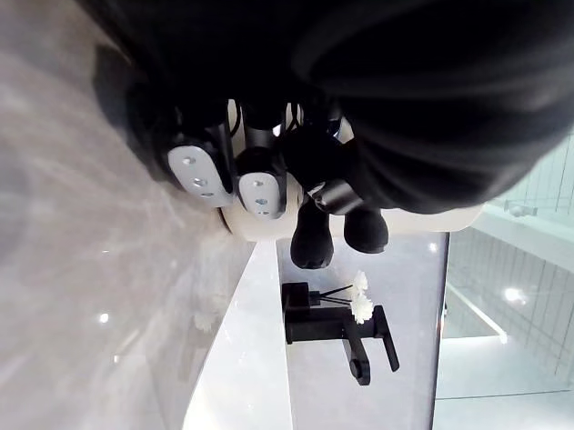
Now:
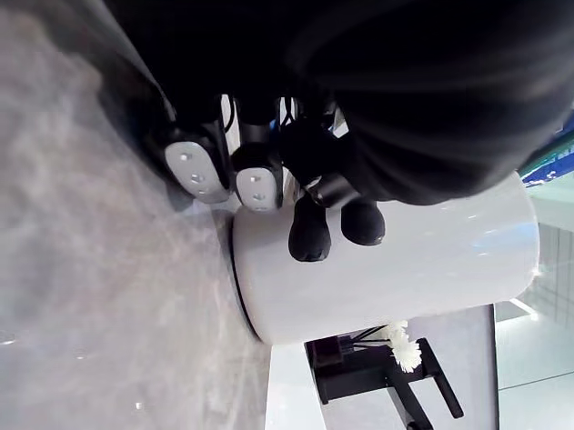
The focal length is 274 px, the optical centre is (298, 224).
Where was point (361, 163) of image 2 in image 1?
on the gripper
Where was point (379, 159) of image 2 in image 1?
on the gripper
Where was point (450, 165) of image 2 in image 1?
on the gripper
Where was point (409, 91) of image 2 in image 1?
on the gripper
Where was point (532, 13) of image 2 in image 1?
on the gripper
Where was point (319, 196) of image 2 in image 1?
on the gripper
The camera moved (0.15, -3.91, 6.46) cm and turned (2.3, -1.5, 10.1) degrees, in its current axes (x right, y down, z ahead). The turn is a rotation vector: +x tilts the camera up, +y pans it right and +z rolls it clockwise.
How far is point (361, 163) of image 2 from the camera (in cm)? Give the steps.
Match in image 1: it moves with the camera, so can't triangulate
Depth by eye: about 6.7 cm
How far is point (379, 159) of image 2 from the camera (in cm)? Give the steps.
Match in image 1: it moves with the camera, so can't triangulate
Depth by eye: about 6.1 cm
